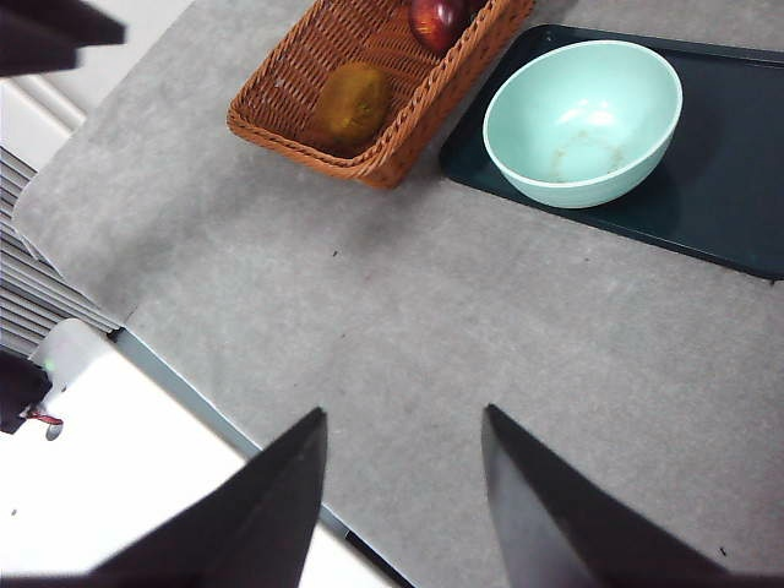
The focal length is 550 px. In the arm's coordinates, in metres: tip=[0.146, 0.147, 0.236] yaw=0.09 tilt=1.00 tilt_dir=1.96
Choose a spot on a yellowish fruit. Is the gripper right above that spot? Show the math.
Yellowish fruit: pixel (353, 104)
Going straight down, the gripper lands at: (575, 553)
Error right in the picture ≈ -0.111 m
Error up in the picture ≈ 0.327 m
Picture right, in the arm's axes = (cos(yaw), sin(yaw)) = (cos(0.09), sin(0.09)) = (0.996, 0.090)
Picture up, in the arm's axes = (-sin(yaw), cos(yaw)) = (-0.090, 0.996)
Move = error right × picture right + error up × picture up = -0.111 × (0.996, 0.090) + 0.327 × (-0.090, 0.996) = (-0.140, 0.316) m
New position = tip + move = (0.146, 0.147) + (-0.140, 0.316) = (0.006, 0.463) m
Distance to move = √((-0.140)² + 0.316²) = 0.346 m
Lined up (within 0.02 m)? 0.346 ≥ 0.02, so no
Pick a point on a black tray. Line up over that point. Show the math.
Black tray: pixel (736, 196)
Going straight down, the gripper lands at: (575, 553)
Error right in the picture ≈ 0.130 m
Error up in the picture ≈ 0.192 m
Picture right, in the arm's axes = (cos(yaw), sin(yaw)) = (cos(0.09), sin(0.09)) = (0.996, 0.090)
Picture up, in the arm's axes = (-sin(yaw), cos(yaw)) = (-0.090, 0.996)
Move = error right × picture right + error up × picture up = 0.130 × (0.996, 0.090) + 0.192 × (-0.090, 0.996) = (0.112, 0.203) m
New position = tip + move = (0.146, 0.147) + (0.112, 0.203) = (0.258, 0.350) m
Distance to move = √(0.112² + 0.203²) = 0.232 m
Lined up to begin with (within 0.02 m)? 0.232 ≥ 0.02, so no
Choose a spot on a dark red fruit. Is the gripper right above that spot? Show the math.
Dark red fruit: pixel (436, 18)
Going straight down, the gripper lands at: (575, 553)
Error right in the picture ≈ -0.034 m
Error up in the picture ≈ 0.381 m
Picture right, in the arm's axes = (cos(yaw), sin(yaw)) = (cos(0.09), sin(0.09)) = (0.996, 0.090)
Picture up, in the arm's axes = (-sin(yaw), cos(yaw)) = (-0.090, 0.996)
Move = error right × picture right + error up × picture up = -0.034 × (0.996, 0.090) + 0.381 × (-0.090, 0.996) = (-0.068, 0.376) m
New position = tip + move = (0.146, 0.147) + (-0.068, 0.376) = (0.078, 0.523) m
Distance to move = √((-0.068)² + 0.376²) = 0.382 m
Lined up (within 0.02 m)? 0.382 ≥ 0.02, so no
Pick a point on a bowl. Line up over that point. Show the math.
Bowl: pixel (583, 123)
Going straight down, the gripper lands at: (575, 553)
Error right in the picture ≈ 0.055 m
Error up in the picture ≈ 0.279 m
Picture right, in the arm's axes = (cos(yaw), sin(yaw)) = (cos(0.09), sin(0.09)) = (0.996, 0.090)
Picture up, in the arm's axes = (-sin(yaw), cos(yaw)) = (-0.090, 0.996)
Move = error right × picture right + error up × picture up = 0.055 × (0.996, 0.090) + 0.279 × (-0.090, 0.996) = (0.030, 0.283) m
New position = tip + move = (0.146, 0.147) + (0.030, 0.283) = (0.176, 0.430) m
Distance to move = √(0.030² + 0.283²) = 0.285 m
Lined up to begin with (within 0.02 m)? 0.285 ≥ 0.02, so no
